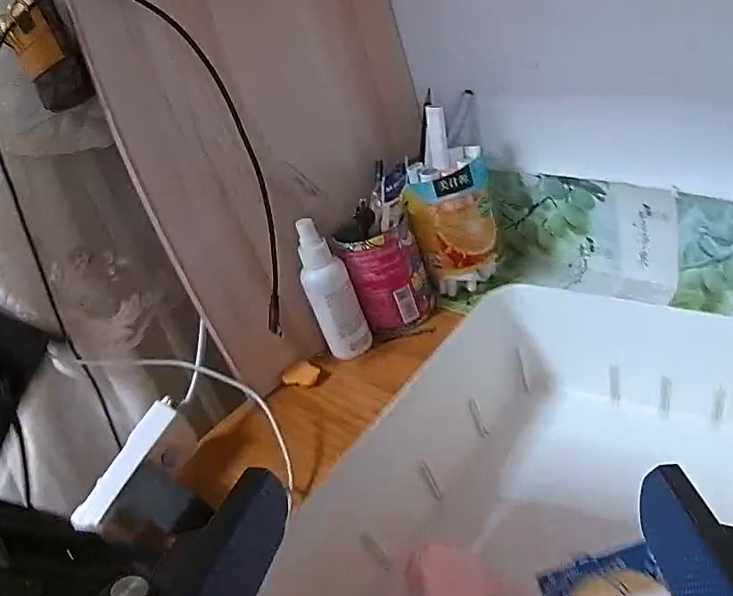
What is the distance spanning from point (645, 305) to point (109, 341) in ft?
1.467

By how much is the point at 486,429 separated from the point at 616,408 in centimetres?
10.0

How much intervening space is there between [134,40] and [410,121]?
0.977ft

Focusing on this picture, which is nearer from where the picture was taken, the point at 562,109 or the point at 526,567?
the point at 526,567

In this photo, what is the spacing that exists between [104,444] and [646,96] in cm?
58.5

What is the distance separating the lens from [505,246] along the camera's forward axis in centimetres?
58.5

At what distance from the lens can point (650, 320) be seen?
0.313 meters

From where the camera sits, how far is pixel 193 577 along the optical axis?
7.6cm

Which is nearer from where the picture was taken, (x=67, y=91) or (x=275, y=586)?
(x=275, y=586)

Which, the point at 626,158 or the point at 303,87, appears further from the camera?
the point at 303,87

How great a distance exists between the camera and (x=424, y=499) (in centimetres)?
32.1

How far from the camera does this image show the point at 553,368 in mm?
391

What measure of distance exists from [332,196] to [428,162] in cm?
9.5

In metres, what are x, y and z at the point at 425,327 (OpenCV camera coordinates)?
(0.058, 0.029, 0.533)

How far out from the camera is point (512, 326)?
0.378 meters

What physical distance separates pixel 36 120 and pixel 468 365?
396 millimetres

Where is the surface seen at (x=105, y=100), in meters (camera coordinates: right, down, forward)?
(-0.200, -0.146, 0.361)

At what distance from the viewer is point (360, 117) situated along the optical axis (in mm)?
515

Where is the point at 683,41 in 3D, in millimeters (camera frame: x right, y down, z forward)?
(219, -191, 317)

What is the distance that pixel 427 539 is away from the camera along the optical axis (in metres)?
0.324

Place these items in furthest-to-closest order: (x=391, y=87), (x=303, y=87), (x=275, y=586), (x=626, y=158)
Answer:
1. (x=391, y=87)
2. (x=303, y=87)
3. (x=626, y=158)
4. (x=275, y=586)

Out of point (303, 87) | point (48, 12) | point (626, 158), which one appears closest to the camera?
point (48, 12)

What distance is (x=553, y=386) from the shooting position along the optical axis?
1.298ft
